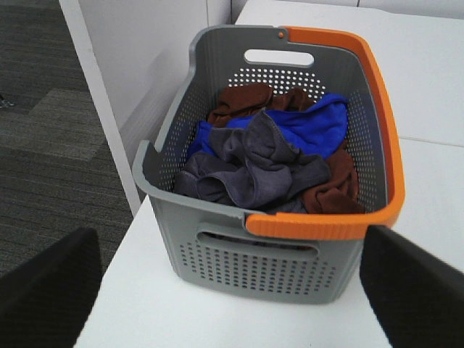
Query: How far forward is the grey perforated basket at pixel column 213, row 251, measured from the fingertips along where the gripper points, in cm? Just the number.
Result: 22.2
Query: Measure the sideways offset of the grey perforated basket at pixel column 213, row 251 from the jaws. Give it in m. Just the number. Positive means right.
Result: -0.015
